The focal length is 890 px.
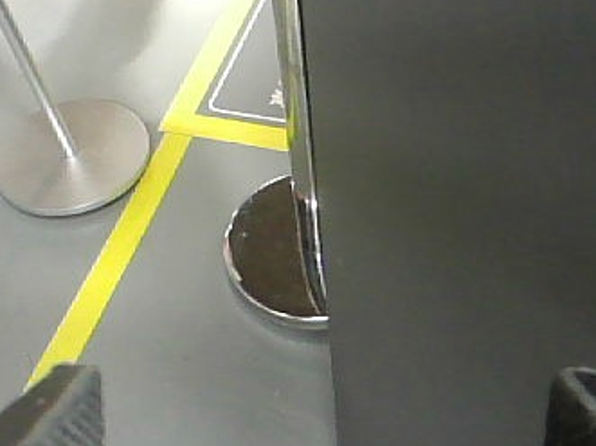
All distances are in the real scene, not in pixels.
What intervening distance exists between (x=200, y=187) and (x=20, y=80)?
0.500m

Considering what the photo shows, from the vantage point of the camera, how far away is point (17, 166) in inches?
62.75

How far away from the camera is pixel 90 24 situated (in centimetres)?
190.7

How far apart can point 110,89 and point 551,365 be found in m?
1.513

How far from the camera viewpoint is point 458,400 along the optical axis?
540 mm

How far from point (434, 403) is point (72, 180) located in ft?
3.589

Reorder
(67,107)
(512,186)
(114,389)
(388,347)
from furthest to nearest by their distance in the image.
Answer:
(67,107)
(114,389)
(388,347)
(512,186)

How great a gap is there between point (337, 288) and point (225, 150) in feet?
2.956

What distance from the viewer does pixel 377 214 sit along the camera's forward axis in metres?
0.598

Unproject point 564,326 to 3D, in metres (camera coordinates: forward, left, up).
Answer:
(0.343, -0.104, -0.040)

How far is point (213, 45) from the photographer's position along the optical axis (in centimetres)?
181.8

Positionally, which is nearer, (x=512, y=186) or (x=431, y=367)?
(x=512, y=186)

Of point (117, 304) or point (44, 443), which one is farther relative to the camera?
point (117, 304)

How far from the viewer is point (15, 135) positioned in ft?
5.396

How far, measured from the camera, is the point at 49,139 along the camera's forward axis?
162.7 centimetres

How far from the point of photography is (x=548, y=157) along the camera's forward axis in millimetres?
316

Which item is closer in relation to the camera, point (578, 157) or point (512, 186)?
point (578, 157)

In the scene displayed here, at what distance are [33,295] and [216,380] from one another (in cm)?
35.2

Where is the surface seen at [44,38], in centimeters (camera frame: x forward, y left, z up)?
(188.4, 53.0, 38.8)

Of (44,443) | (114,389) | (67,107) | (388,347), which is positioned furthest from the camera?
(67,107)

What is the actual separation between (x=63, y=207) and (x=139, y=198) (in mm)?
128

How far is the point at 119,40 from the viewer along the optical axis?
1863 mm

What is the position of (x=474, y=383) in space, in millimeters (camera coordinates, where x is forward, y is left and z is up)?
(497, -99, -91)
